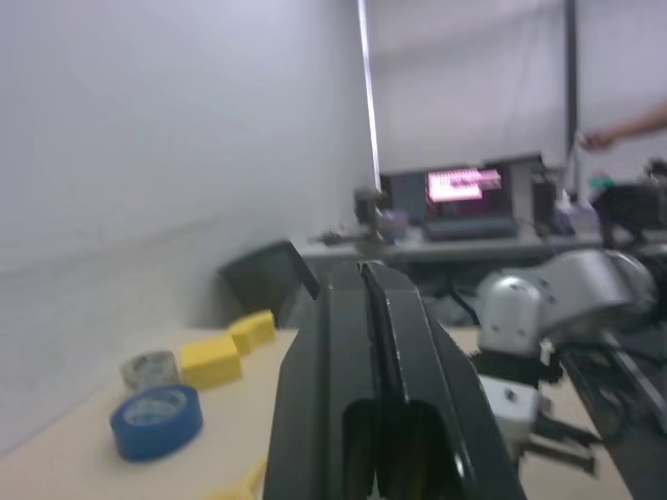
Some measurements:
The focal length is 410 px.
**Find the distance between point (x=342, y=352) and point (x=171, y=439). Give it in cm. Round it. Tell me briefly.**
From point (x=342, y=352) to point (x=171, y=439) it is 55 cm.

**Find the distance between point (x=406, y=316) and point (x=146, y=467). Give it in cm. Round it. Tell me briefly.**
From point (x=406, y=316) to point (x=146, y=467) it is 56 cm.

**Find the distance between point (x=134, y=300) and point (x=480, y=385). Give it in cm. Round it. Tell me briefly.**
From point (x=134, y=300) to point (x=480, y=385) it is 82 cm.

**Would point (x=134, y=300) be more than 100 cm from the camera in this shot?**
no

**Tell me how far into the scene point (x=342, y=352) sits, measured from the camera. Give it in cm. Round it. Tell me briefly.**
The range from the camera to point (x=342, y=352) is 6 cm.

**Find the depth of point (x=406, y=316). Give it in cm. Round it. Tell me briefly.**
The estimated depth of point (x=406, y=316) from the camera is 7 cm.

